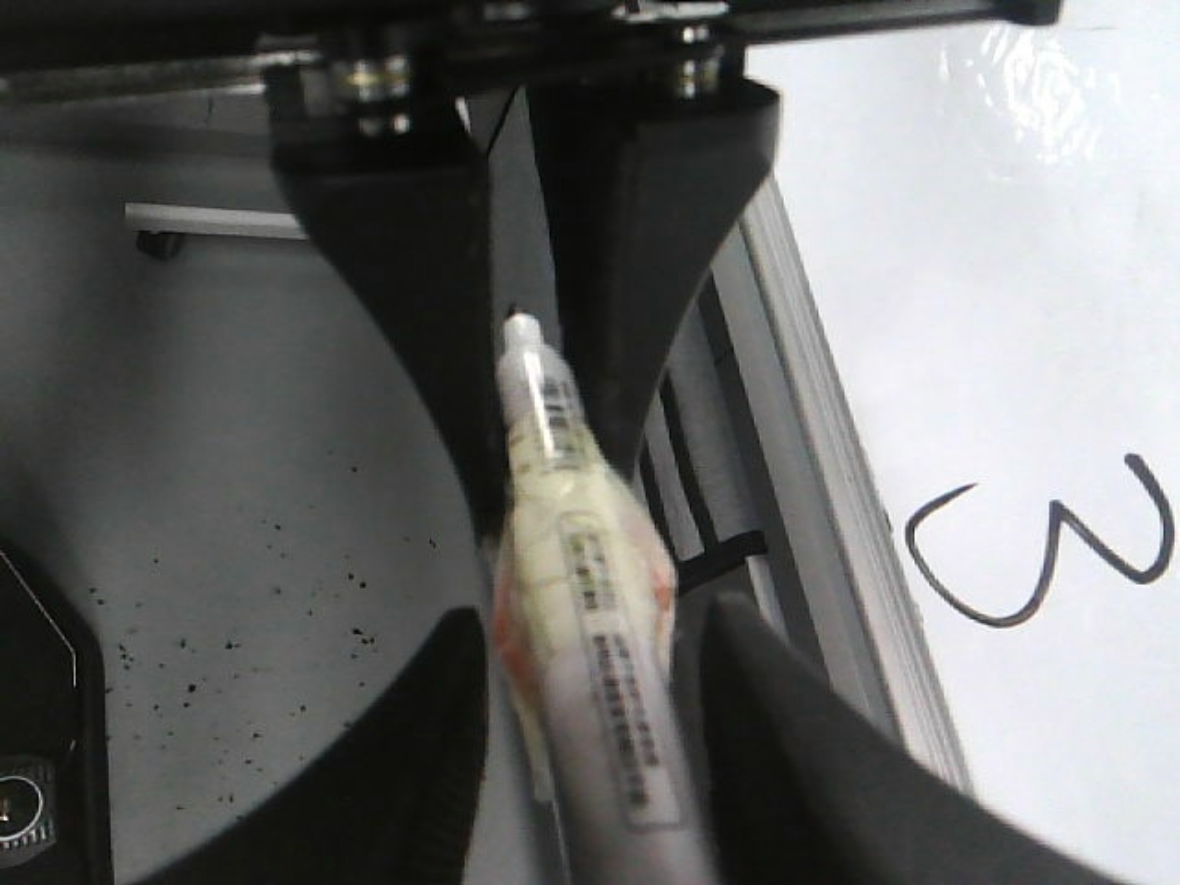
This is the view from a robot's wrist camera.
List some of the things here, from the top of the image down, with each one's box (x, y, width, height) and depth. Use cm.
black plastic part: [529, 79, 249, 397], 11.1 cm
black plastic part: [273, 109, 232, 426], 10.2 cm
black plastic part: [135, 230, 51, 32], 112.0 cm
black wire: [660, 378, 59, 173], 48.0 cm
black plastic part: [0, 551, 112, 334], 80.3 cm

